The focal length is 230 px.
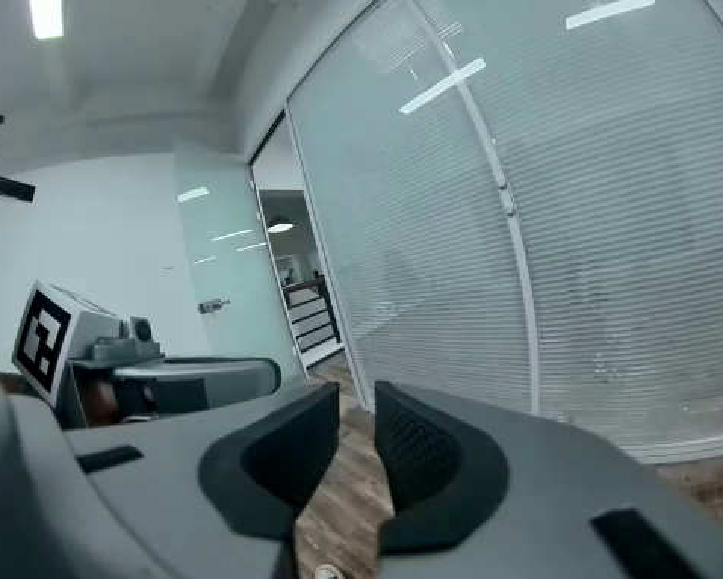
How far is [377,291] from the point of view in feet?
4.668

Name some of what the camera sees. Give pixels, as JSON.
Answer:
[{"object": "wooden floor", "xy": [339, 489]}]

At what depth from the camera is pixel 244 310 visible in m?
2.329

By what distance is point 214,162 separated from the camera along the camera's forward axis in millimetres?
2099

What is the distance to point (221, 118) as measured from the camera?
6.988ft

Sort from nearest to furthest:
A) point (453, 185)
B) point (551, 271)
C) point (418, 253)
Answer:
point (551, 271)
point (453, 185)
point (418, 253)

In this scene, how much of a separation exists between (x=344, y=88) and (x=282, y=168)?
1.726 meters

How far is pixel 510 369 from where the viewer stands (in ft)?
3.057

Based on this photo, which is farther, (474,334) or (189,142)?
(189,142)

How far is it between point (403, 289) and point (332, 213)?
0.735 meters

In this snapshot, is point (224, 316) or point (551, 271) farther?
point (224, 316)

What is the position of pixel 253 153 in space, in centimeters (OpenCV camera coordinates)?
(-123.5, -154.8, 219.6)

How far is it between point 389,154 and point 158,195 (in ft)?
7.570

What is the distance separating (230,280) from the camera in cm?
224.1

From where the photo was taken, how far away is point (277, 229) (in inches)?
121.20

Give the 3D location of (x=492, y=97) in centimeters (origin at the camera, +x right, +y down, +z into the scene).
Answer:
(54.6, -77.4, 68.3)

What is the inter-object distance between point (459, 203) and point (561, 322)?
655 millimetres

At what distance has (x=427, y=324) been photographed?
1218mm
